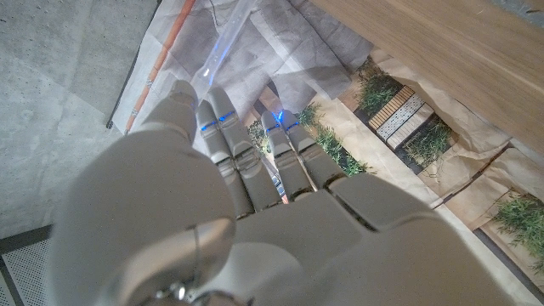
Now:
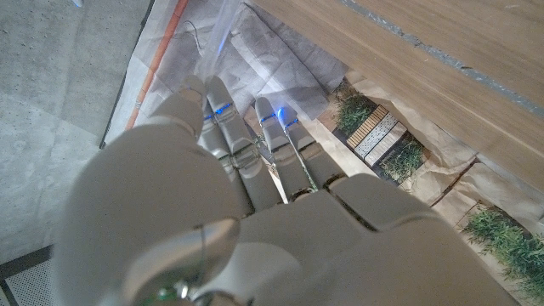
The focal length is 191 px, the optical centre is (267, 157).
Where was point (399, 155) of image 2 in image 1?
[425, 137]
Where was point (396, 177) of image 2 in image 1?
[420, 161]
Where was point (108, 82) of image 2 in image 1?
[120, 59]
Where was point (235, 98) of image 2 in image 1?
[251, 78]
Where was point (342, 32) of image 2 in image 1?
out of view
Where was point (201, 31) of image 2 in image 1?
[219, 8]
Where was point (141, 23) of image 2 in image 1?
[157, 0]
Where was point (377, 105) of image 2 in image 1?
[403, 86]
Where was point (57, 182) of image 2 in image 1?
[61, 158]
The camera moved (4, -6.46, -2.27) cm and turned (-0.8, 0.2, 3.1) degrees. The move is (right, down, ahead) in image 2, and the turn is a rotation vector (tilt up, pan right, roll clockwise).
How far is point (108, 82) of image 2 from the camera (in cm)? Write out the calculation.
Match in image 1: (120, 59)
Lens distortion: small, but non-square pixels can throw off triangulation
Depth ≈ 83.2 cm
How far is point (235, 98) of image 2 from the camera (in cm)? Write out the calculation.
Match in image 1: (251, 78)
Lens distortion: small, but non-square pixels can throw off triangulation
Depth ≈ 66.0 cm
